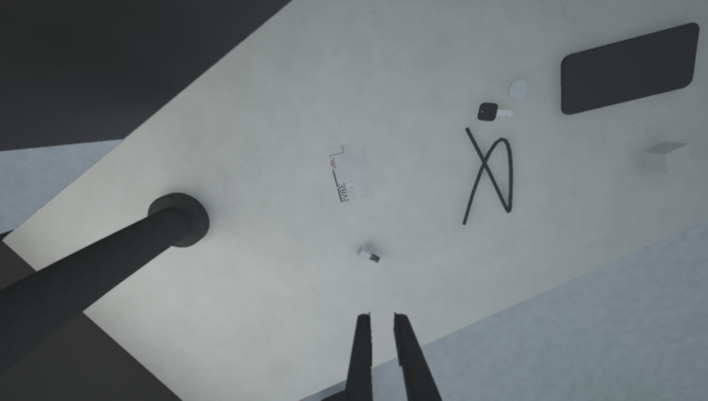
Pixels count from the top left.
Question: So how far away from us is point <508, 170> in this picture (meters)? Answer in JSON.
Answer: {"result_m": 0.388}

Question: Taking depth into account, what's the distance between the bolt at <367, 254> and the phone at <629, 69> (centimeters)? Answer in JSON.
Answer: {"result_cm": 42.6}

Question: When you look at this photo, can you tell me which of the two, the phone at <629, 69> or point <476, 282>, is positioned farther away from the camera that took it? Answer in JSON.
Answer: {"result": "point <476, 282>"}

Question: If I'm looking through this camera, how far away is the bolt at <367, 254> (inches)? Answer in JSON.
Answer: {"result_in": 16.6}

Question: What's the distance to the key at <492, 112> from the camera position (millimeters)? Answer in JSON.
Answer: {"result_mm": 360}

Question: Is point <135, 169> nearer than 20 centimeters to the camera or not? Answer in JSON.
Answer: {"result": false}

